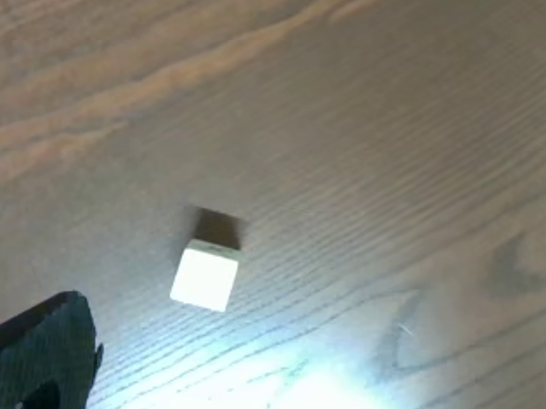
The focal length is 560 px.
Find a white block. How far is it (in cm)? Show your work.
Position in the image: (200, 288)
Opposite edges: (197, 306), (214, 244)
Span in pixels = √((214 - 197)² + (306 - 244)²) = 64 px
True span ≈ 3.5 cm
Depth = focal length · true span / span in pixels = 560 · 3.5 / 64 = 30.6 cm
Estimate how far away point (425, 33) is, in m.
0.365
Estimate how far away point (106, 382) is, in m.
0.334
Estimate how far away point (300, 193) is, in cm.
35.3
